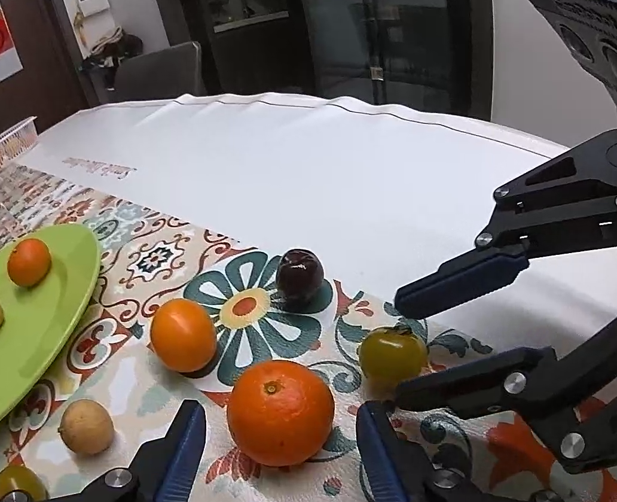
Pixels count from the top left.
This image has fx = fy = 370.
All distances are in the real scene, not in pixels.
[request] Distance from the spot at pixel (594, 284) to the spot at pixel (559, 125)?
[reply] 97.3 cm
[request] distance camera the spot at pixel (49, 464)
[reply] 12.7 cm
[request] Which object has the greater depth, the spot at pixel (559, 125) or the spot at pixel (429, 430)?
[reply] the spot at pixel (559, 125)
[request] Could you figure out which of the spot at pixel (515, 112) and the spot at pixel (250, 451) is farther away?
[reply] the spot at pixel (515, 112)
